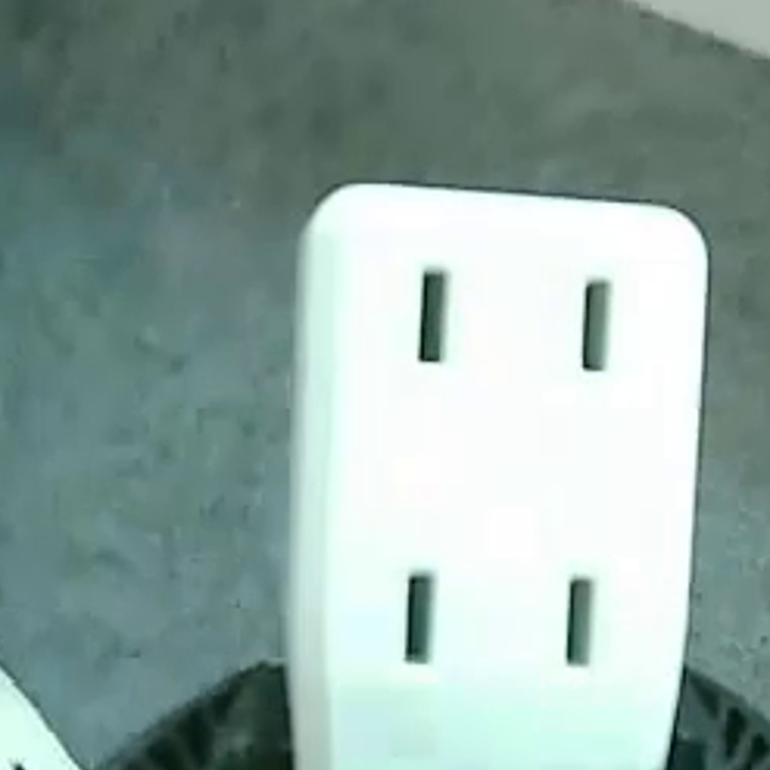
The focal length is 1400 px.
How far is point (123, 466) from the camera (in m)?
0.296
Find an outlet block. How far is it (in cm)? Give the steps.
Location: (500, 494)
Opposite edges: (291, 516), (693, 531)
Size in pixels = √((693 − 291)² + (531 − 516)²) = 402 px
Real size ≈ 3.2 cm
Depth = focal length × real size / size in pixels = 1400 × 3.2 / 402 = 11.1 cm
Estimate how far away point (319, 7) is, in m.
0.339
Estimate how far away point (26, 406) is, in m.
0.295
